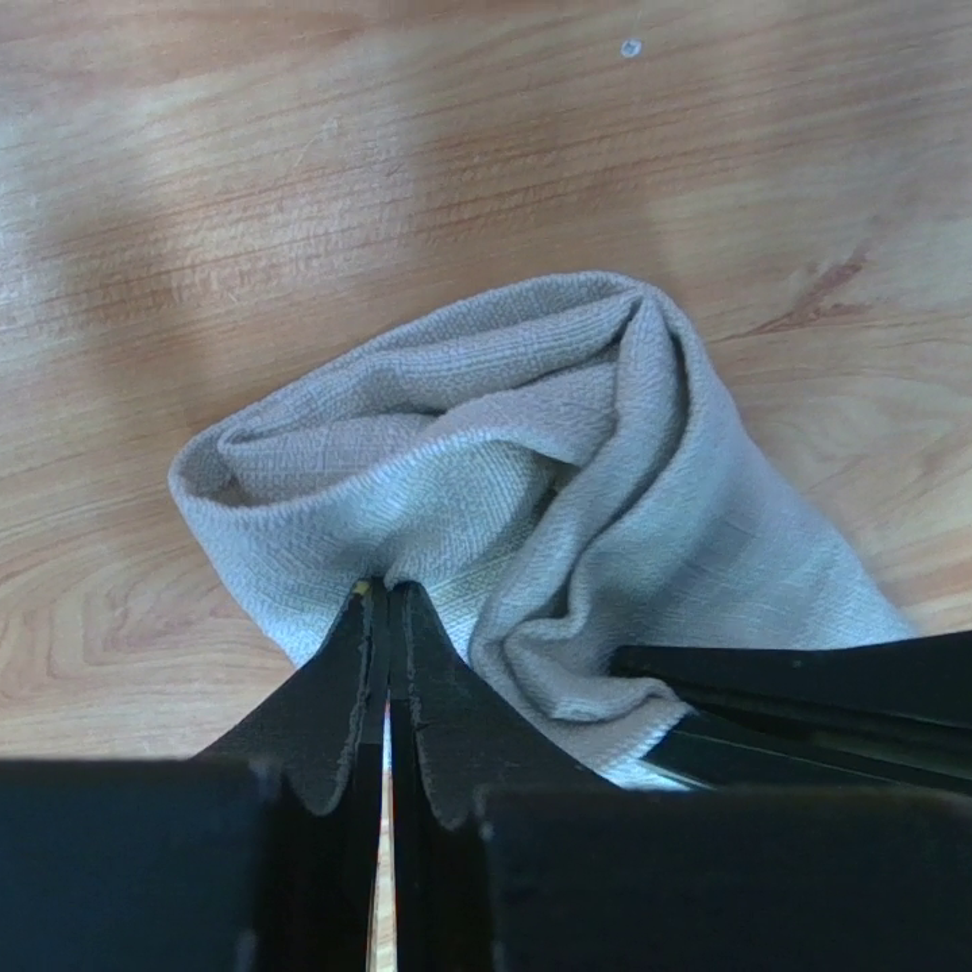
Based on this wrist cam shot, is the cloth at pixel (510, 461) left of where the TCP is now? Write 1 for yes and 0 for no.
0
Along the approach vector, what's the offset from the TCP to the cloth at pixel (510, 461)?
Something like 0.8 cm.
